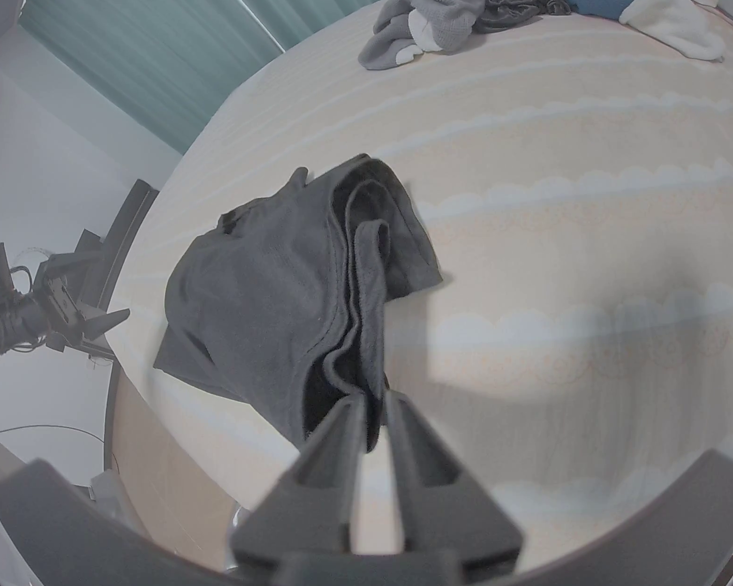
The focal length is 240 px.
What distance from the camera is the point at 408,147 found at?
0.175 m

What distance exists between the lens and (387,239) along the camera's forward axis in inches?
4.77

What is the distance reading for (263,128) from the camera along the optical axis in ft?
1.224

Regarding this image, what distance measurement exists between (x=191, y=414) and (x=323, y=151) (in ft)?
1.001

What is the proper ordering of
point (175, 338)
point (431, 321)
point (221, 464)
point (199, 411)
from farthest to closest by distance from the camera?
point (175, 338) > point (199, 411) > point (221, 464) > point (431, 321)

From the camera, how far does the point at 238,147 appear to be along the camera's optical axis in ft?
1.319

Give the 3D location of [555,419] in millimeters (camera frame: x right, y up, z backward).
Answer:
(80, -56, -83)

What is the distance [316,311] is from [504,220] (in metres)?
0.115

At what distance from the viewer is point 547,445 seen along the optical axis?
0.080 metres

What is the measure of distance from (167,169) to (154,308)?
97.31 inches

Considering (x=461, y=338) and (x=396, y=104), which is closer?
(x=461, y=338)

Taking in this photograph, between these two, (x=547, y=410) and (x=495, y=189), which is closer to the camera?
(x=547, y=410)

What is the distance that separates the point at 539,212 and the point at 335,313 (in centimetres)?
12.3

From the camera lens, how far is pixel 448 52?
198mm

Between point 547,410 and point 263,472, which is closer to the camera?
point 547,410

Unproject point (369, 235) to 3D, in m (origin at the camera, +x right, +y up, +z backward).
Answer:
(0.001, 0.028, -0.115)

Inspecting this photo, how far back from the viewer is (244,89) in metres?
0.826

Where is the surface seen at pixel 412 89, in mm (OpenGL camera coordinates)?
(49, 212, -202)

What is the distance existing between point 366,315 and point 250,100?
87.5 cm

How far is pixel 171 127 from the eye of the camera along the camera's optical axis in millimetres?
1543

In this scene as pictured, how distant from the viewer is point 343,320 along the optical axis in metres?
0.112

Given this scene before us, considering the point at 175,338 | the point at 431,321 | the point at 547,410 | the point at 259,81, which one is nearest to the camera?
the point at 547,410

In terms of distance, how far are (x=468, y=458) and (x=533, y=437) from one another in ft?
0.098
